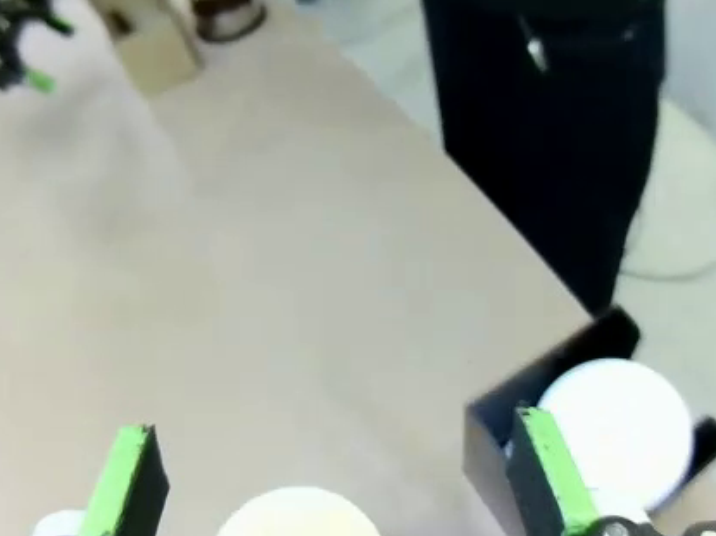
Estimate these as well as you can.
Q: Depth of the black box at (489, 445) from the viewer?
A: 33.0 centimetres, roughly.
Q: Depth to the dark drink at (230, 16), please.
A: The dark drink at (230, 16) sits about 75.5 centimetres away.
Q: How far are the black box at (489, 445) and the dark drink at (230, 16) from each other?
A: approx 64.3 centimetres
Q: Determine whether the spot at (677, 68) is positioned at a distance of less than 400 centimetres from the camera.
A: Yes.
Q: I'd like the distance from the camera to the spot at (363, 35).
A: That's 217.3 centimetres.
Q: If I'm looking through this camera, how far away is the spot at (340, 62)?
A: That's 71.3 centimetres.
